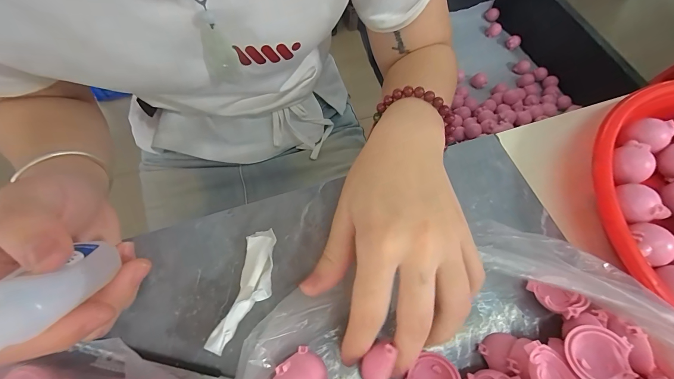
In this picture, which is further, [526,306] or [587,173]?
[587,173]

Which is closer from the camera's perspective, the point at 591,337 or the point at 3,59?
the point at 591,337

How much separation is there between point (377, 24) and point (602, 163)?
0.216 m

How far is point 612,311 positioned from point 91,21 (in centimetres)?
37.4

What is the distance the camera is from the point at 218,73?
25.7 cm

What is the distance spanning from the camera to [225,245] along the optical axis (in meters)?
0.212

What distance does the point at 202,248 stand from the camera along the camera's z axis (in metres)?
0.210

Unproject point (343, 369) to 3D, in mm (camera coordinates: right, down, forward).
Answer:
(4, 110, 182)

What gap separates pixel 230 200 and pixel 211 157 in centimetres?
5.9

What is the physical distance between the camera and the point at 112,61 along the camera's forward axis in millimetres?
227

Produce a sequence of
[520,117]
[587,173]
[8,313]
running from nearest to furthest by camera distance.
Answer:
[8,313] → [587,173] → [520,117]

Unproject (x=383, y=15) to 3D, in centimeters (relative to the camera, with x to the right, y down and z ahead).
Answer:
(4.2, -15.9, 27.1)

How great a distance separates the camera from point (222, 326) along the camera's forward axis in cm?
17.1

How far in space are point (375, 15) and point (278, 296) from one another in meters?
0.255

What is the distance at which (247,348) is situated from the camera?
0.549ft

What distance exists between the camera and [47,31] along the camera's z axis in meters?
0.198

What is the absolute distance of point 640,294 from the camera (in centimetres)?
16.6

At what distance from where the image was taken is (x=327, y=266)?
18.0cm

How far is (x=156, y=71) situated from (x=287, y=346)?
0.232 metres

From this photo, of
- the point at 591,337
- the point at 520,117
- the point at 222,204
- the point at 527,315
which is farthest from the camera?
the point at 520,117

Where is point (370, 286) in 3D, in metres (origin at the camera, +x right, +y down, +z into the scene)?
(0.017, 0.051, 0.156)

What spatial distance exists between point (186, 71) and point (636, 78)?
68.7cm

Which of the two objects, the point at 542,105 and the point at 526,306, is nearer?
the point at 526,306
